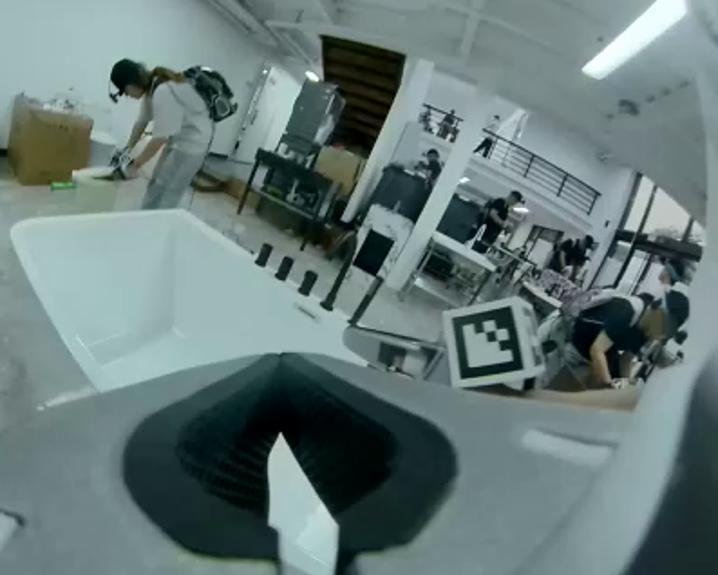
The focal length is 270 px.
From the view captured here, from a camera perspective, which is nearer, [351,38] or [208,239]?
[208,239]

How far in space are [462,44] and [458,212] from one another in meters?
1.914

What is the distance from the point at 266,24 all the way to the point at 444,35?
255.5 centimetres

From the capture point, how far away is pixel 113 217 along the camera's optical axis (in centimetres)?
66.5

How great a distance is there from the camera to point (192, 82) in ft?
3.720

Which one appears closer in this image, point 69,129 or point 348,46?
point 69,129

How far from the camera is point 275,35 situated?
9.870 ft

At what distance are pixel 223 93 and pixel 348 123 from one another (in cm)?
377.1

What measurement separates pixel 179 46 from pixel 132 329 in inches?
151.94

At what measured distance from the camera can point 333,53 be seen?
3246mm

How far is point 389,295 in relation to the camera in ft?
10.434

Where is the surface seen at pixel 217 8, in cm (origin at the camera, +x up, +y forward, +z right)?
(384.1, 219.8, -170.6)

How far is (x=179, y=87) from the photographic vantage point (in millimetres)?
1069

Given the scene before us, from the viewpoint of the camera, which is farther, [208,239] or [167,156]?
[167,156]

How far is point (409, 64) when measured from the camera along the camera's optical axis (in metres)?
2.984

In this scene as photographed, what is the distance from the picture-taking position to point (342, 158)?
3161 mm

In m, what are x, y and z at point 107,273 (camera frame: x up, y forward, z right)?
(0.006, 0.693, -0.849)
